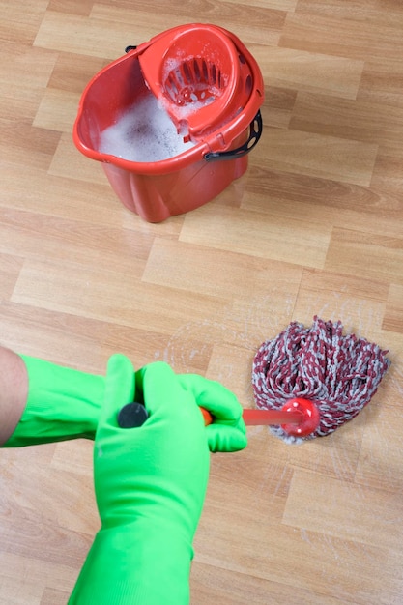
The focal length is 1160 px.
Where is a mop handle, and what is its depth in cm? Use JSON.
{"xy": [285, 417], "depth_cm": 173.4}
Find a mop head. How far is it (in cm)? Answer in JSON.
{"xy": [318, 373], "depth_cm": 181.2}
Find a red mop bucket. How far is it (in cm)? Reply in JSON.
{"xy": [193, 111], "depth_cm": 187.6}
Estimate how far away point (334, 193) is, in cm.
197.3
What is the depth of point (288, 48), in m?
2.083
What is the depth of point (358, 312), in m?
1.898
